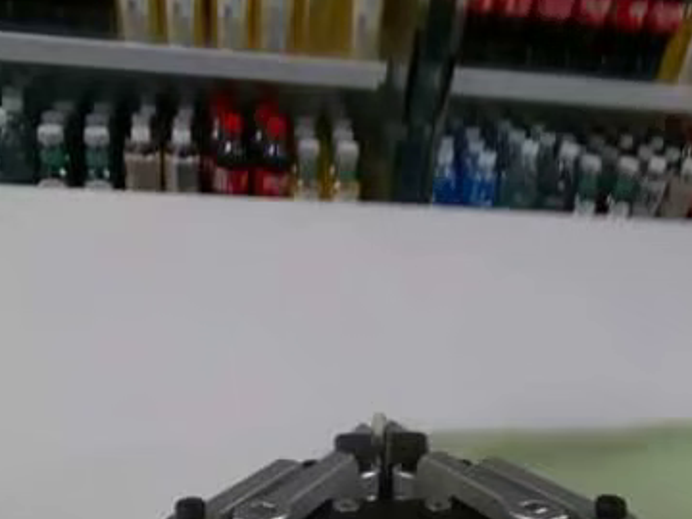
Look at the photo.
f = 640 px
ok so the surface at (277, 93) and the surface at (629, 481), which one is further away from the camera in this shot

the surface at (277, 93)

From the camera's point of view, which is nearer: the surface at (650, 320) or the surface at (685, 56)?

the surface at (650, 320)

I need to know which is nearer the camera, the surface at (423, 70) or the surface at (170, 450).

the surface at (170, 450)

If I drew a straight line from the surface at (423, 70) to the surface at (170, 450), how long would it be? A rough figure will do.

about 88cm

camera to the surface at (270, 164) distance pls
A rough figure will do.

about 112cm

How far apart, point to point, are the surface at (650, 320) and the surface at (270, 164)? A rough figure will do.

about 86cm

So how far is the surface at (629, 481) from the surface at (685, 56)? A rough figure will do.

about 116cm

